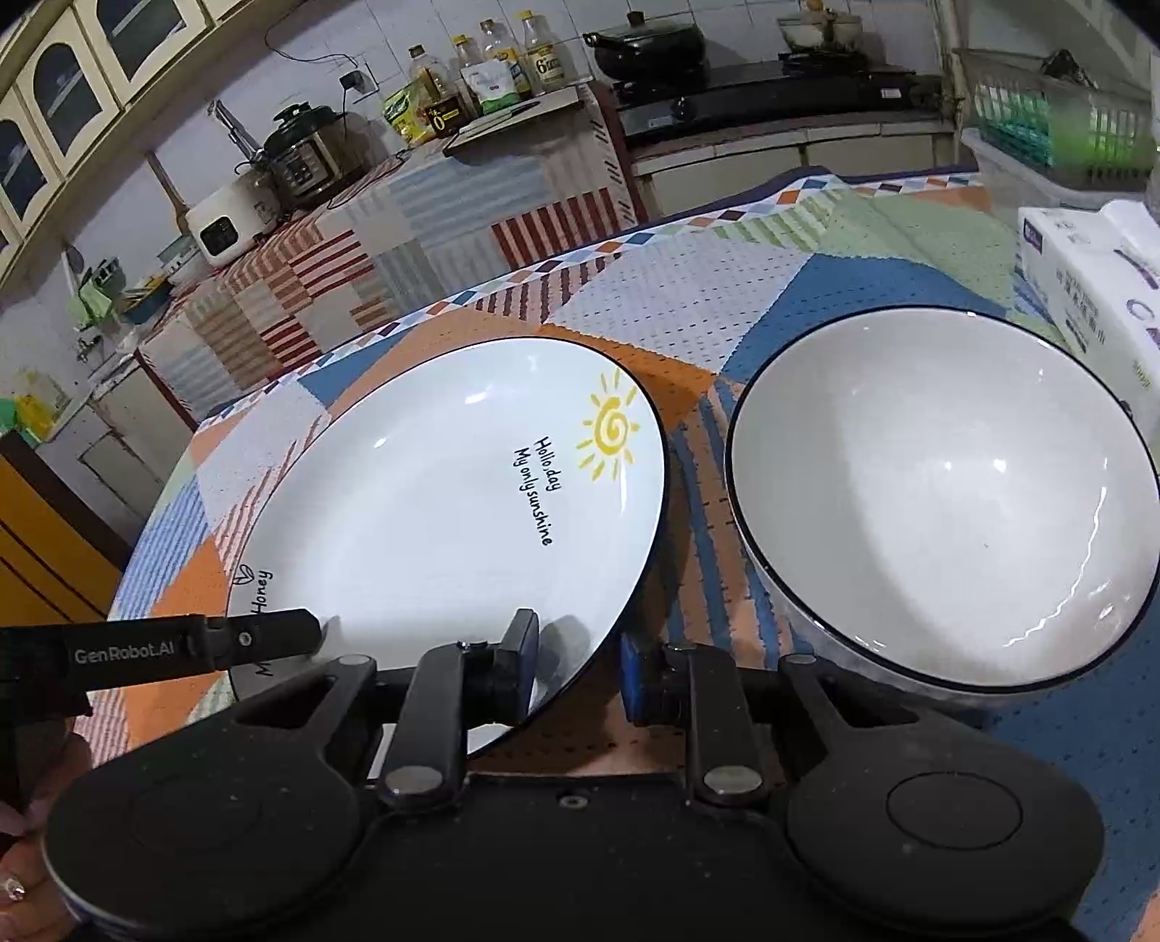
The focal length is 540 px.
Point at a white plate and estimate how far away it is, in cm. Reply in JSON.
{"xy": [497, 479], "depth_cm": 22.9}
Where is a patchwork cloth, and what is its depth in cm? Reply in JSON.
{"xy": [690, 302], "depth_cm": 27.7}
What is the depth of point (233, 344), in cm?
114.4
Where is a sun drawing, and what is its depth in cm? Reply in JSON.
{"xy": [606, 443], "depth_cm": 20.6}
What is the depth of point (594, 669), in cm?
16.8
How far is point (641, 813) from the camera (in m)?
0.054
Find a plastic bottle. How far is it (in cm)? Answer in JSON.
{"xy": [497, 47], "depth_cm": 96.3}
